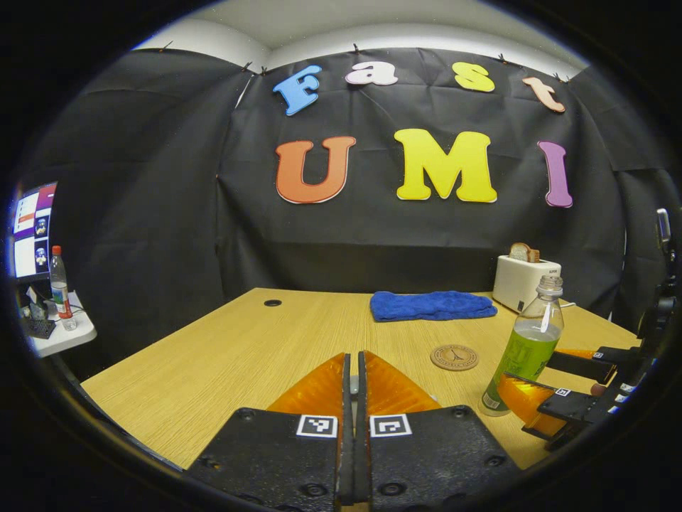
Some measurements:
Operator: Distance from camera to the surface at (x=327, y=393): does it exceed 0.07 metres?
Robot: yes
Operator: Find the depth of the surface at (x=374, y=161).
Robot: about 0.74 metres
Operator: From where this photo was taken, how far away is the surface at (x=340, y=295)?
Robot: about 0.73 metres
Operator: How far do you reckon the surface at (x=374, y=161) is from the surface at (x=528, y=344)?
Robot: about 0.76 metres
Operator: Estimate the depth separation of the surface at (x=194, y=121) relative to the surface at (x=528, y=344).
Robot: about 0.53 metres
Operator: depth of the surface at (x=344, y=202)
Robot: about 0.76 metres
